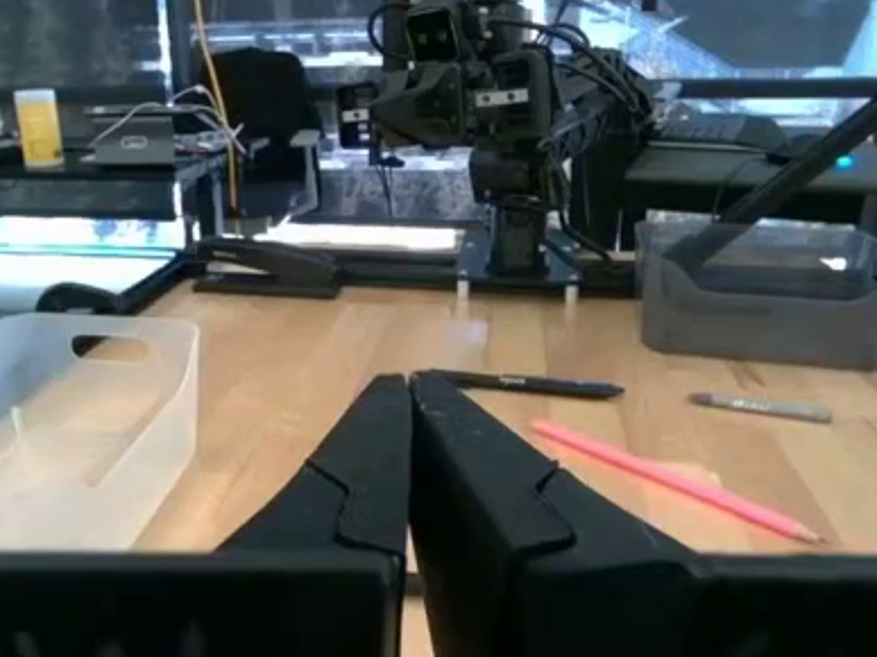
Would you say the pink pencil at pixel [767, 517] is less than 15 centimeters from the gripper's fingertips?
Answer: no
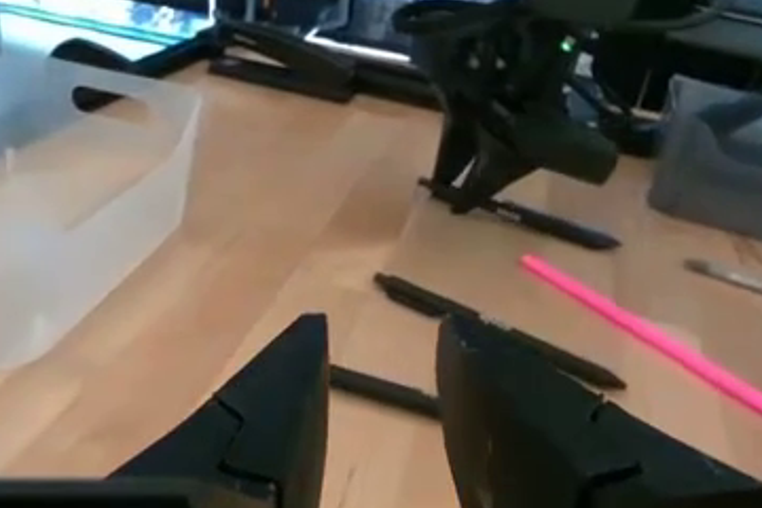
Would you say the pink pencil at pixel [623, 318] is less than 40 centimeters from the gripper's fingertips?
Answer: yes
